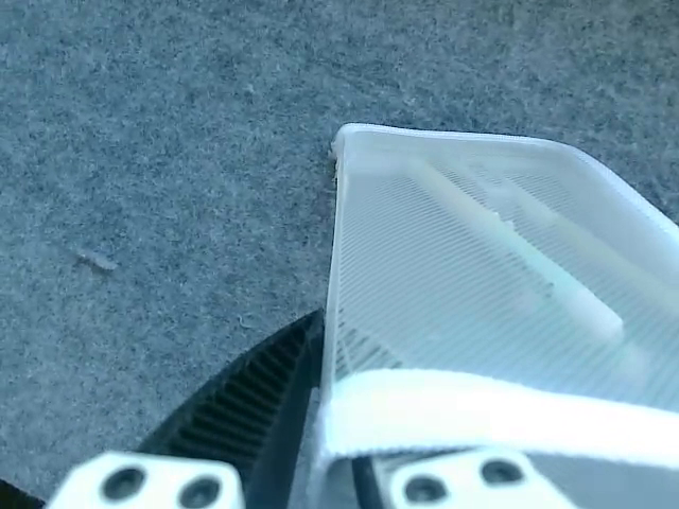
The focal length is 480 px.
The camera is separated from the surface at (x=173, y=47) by 26.5 centimeters.
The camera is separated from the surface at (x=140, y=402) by 26.3 centimeters.
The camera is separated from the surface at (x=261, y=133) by 26.4 centimeters.
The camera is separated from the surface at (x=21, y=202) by 26.4 centimeters.
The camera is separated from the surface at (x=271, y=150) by 26.4 centimeters.
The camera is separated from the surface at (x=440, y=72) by 26.7 centimeters.
